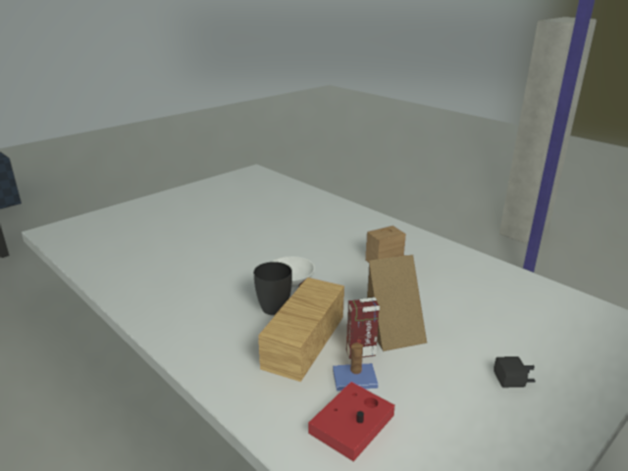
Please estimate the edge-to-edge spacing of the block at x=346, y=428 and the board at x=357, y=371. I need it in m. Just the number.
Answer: 0.005
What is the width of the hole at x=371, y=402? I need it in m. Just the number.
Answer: 0.022
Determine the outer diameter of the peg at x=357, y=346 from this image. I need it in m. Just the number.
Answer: 0.019
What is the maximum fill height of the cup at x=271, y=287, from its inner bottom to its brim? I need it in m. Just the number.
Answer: 0.078
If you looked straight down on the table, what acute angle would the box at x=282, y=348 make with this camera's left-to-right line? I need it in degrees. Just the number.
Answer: 67
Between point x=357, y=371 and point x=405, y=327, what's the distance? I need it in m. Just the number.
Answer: 0.136
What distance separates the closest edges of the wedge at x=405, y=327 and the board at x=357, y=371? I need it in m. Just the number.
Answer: 0.046
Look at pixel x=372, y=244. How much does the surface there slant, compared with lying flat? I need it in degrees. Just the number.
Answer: 90
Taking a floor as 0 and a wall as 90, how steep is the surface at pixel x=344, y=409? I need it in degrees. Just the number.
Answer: 0
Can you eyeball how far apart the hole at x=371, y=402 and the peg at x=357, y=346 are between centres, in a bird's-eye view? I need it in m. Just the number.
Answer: 0.088
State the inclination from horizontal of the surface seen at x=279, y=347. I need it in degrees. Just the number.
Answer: 90
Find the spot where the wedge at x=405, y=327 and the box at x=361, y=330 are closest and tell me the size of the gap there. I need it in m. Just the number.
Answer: 0.014
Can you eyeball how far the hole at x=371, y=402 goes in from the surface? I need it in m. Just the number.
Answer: 0.012
